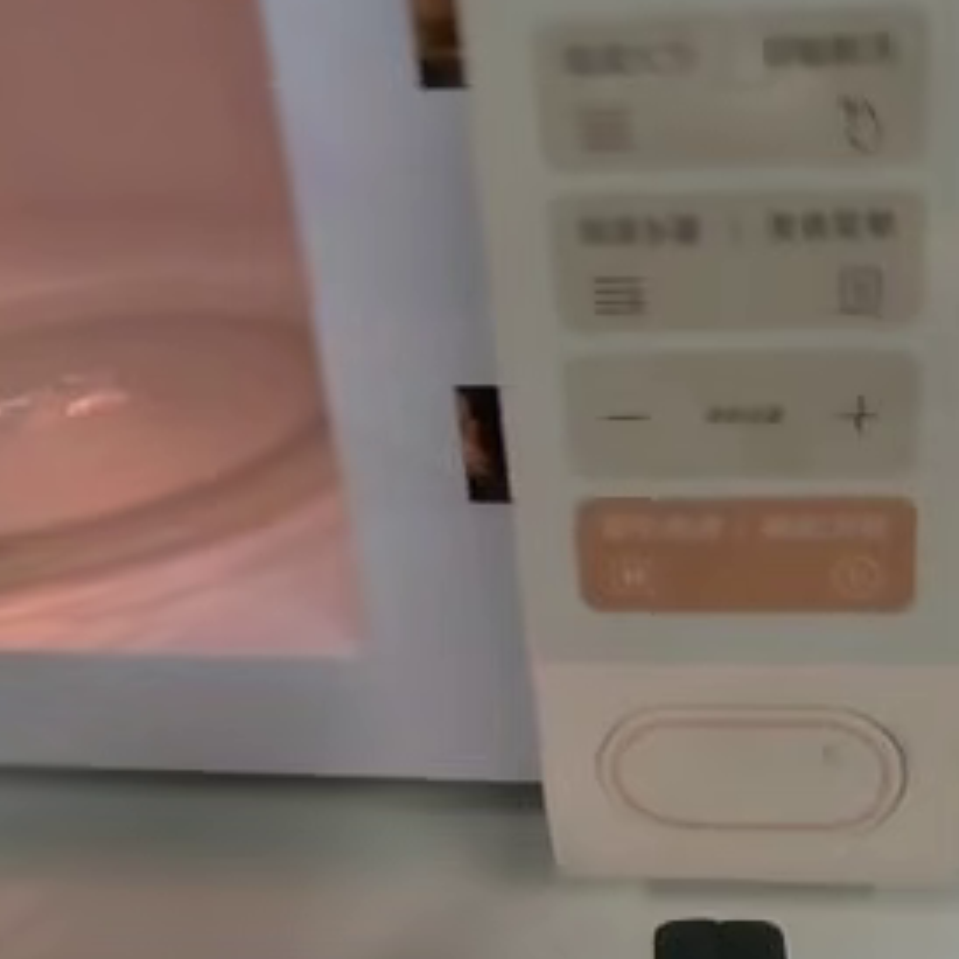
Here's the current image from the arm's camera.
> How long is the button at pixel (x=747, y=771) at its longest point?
The estimate for the length of the button at pixel (x=747, y=771) is 2.4 inches.
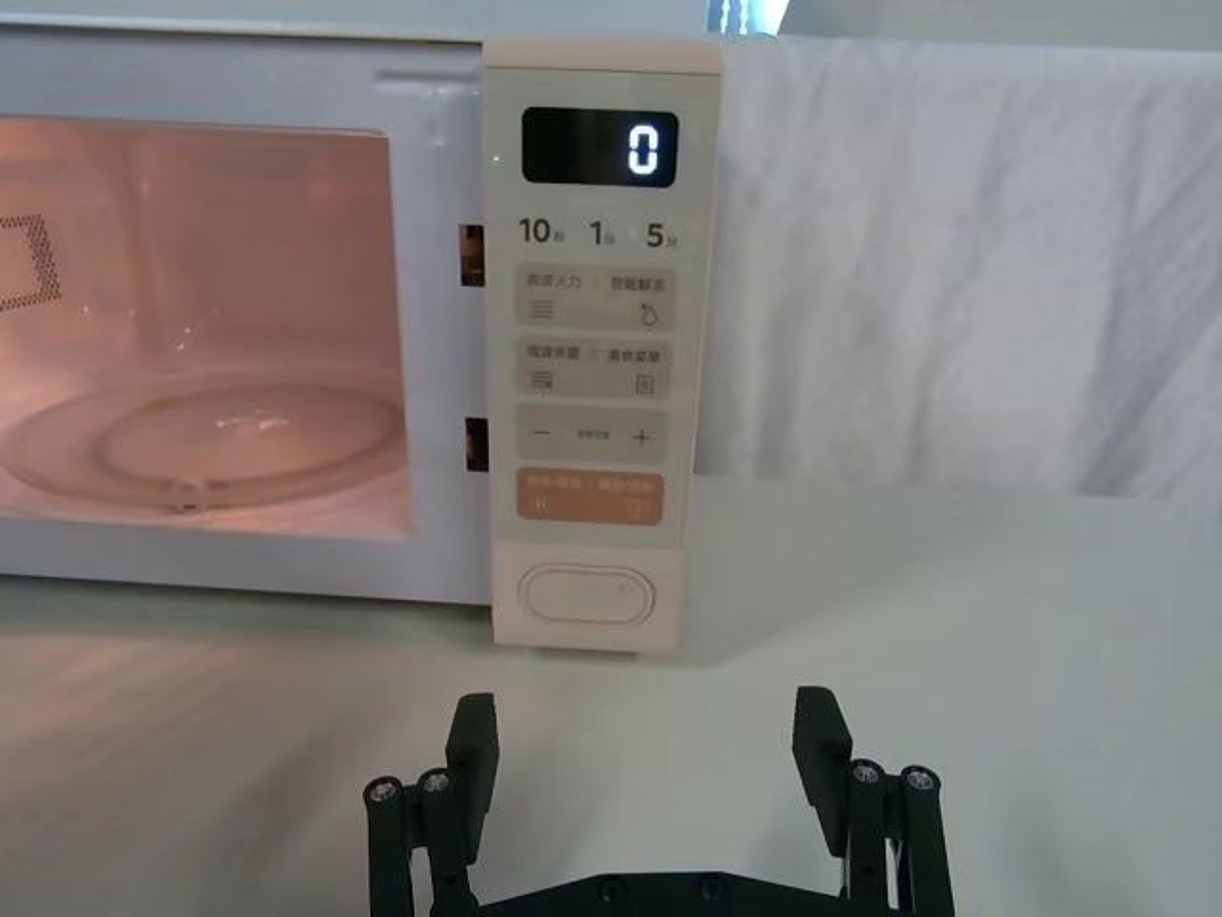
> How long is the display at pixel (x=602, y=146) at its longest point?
The estimate for the length of the display at pixel (x=602, y=146) is 2.1 inches.
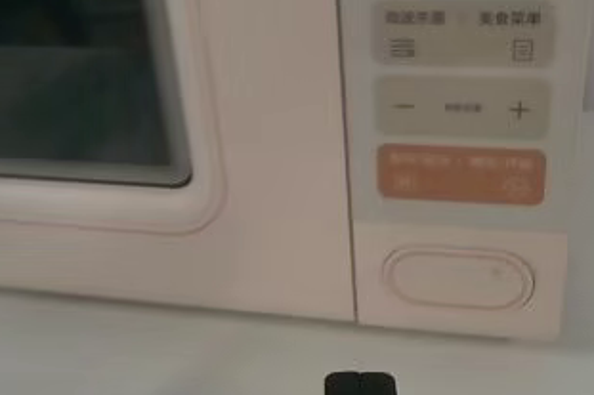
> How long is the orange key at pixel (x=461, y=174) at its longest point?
The estimate for the length of the orange key at pixel (x=461, y=174) is 2.3 inches.
